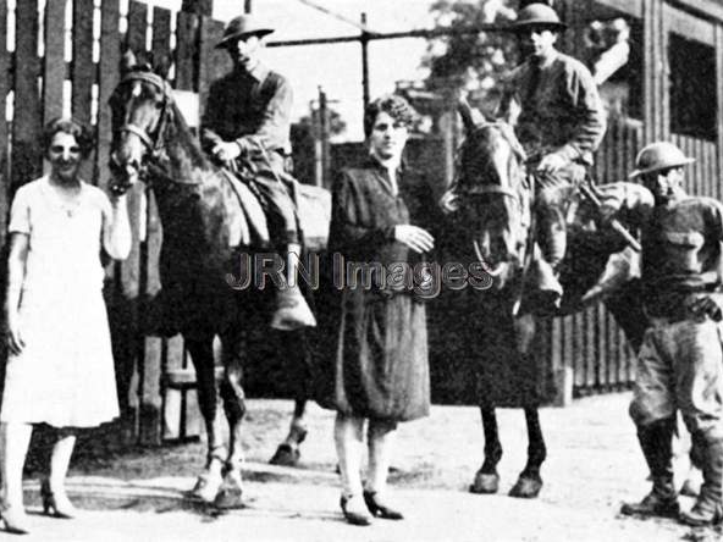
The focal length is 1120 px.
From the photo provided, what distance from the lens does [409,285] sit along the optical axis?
690 cm

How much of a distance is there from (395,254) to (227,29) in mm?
2534

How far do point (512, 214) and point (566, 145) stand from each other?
1.14 m

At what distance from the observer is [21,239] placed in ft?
21.3

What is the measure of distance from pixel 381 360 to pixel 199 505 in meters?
1.62

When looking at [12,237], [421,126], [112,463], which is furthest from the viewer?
[421,126]

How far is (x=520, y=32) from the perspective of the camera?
856 cm

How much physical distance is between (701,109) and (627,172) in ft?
8.87

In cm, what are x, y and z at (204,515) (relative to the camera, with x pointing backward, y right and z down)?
(-694, -98, 152)

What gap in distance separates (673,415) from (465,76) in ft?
128

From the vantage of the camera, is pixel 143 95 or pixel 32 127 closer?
pixel 143 95

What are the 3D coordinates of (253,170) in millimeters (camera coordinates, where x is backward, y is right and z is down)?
(-8226, -797, -743)

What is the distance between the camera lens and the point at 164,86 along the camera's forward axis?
7331 mm

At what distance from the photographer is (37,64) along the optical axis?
8575 millimetres

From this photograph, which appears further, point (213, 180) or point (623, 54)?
point (623, 54)

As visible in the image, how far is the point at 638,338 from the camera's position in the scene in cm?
894

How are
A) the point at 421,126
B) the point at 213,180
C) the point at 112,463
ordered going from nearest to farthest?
1. the point at 213,180
2. the point at 112,463
3. the point at 421,126

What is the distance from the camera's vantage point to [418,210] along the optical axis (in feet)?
26.4

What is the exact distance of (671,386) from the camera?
7170mm

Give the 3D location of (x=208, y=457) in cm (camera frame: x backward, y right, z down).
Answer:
(-776, -107, 130)

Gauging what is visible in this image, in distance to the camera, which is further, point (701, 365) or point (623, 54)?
point (623, 54)

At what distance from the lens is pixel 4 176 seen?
8.25 metres

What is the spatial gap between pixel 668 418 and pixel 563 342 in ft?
22.1
